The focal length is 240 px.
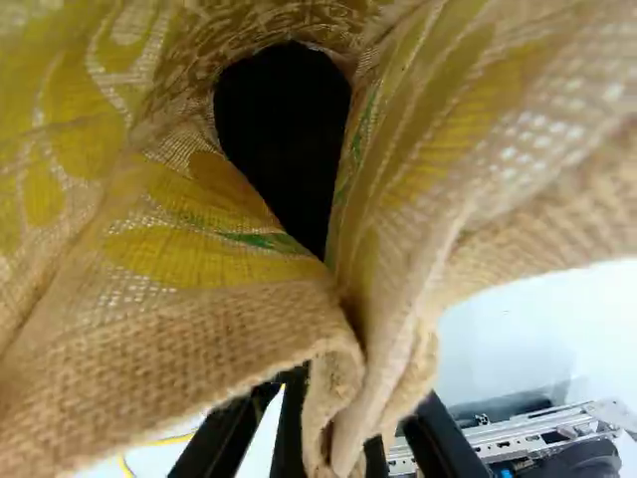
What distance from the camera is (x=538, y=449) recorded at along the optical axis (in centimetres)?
39.8

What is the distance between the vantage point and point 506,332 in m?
0.409

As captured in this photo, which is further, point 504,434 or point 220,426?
point 504,434

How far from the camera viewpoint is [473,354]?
430 mm

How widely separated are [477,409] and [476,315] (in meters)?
0.247

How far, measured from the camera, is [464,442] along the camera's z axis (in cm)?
8.5

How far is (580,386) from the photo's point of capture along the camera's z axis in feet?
1.509

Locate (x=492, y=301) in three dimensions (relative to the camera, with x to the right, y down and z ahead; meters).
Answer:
(0.263, 0.082, 0.382)

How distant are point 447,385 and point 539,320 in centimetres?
20.2

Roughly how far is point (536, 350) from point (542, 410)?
127 mm

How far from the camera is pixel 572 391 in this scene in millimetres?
466

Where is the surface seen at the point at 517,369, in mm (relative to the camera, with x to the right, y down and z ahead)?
(354, 225, 445)

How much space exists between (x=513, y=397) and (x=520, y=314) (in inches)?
8.36

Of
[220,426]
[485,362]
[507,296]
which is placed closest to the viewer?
[220,426]

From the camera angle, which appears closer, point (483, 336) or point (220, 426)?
point (220, 426)

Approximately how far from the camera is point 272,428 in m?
0.526

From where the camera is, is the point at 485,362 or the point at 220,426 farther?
the point at 485,362

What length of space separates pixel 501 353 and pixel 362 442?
0.473 m

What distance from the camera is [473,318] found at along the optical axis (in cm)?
39.6

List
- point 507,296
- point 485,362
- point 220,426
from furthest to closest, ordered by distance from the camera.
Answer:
point 485,362
point 507,296
point 220,426

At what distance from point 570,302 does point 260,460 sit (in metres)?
0.737

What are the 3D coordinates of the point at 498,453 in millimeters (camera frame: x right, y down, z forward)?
(297, 356, 409)

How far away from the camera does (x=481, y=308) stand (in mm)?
388
